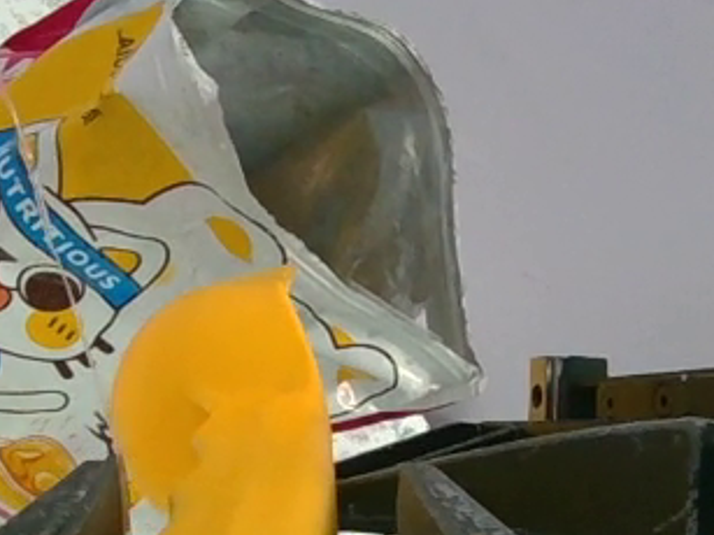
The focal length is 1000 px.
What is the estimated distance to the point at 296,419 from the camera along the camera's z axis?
16.3 centimetres

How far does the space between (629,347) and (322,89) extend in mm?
457

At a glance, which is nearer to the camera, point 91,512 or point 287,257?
point 91,512

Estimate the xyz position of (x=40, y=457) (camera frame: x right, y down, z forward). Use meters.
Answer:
(-0.145, 0.086, 0.441)

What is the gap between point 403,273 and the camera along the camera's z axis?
0.468 m

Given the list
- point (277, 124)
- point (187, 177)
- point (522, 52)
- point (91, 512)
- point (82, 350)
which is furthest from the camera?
point (522, 52)

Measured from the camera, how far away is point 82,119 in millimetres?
345

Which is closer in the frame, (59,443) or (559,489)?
(559,489)

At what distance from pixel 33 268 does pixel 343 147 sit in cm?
17.6

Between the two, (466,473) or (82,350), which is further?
(82,350)

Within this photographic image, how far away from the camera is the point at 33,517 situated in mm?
109

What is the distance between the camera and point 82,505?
0.116 m

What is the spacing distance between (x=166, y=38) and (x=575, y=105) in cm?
50.4

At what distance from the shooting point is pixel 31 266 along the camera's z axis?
1.249ft

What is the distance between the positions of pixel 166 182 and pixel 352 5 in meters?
0.496

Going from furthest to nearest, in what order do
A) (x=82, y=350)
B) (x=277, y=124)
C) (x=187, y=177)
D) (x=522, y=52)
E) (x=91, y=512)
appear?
(x=522, y=52) → (x=277, y=124) → (x=82, y=350) → (x=187, y=177) → (x=91, y=512)

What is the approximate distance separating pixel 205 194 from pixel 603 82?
0.489 m

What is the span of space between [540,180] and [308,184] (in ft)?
1.135

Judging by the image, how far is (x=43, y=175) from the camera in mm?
357

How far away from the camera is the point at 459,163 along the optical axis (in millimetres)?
830

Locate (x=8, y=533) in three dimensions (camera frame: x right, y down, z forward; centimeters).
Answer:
(-3.8, 2.9, 10.4)

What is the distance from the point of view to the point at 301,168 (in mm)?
510

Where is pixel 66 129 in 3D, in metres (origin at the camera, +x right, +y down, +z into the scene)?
(-0.103, -0.048, 0.348)
